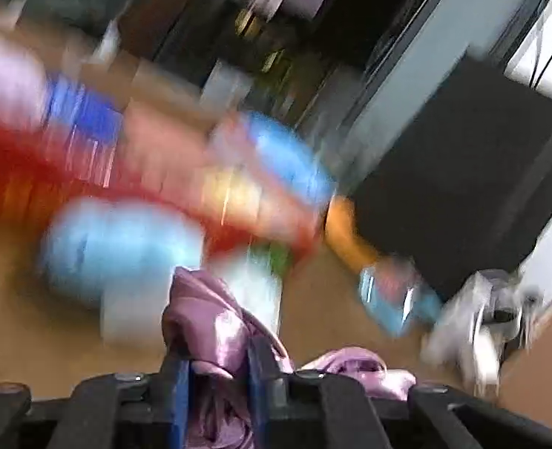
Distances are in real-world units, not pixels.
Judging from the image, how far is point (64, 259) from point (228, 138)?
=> 0.321 m.
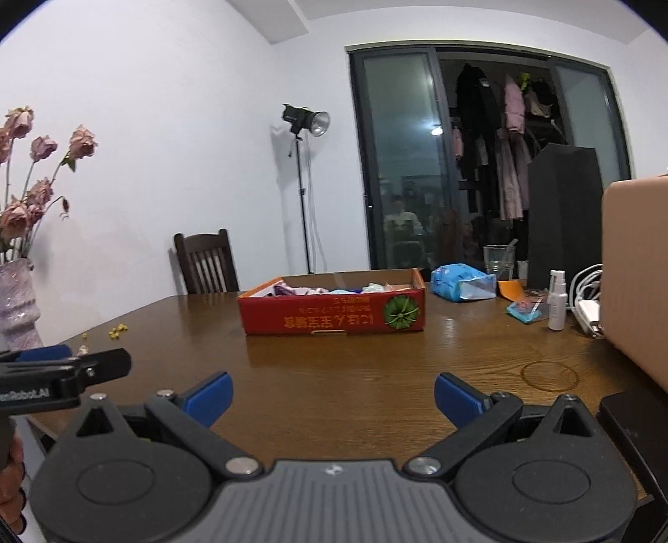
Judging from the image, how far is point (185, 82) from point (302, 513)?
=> 1.579 m.
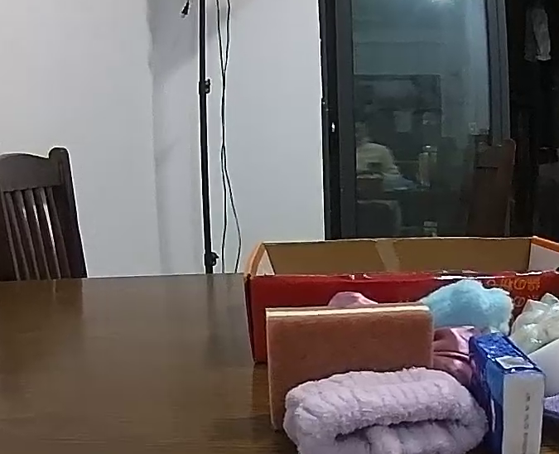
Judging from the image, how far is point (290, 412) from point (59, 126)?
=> 1.269 m.
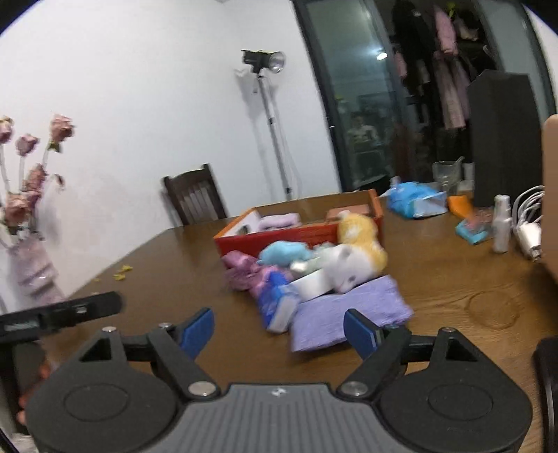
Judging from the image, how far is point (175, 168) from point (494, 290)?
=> 1.321 m.
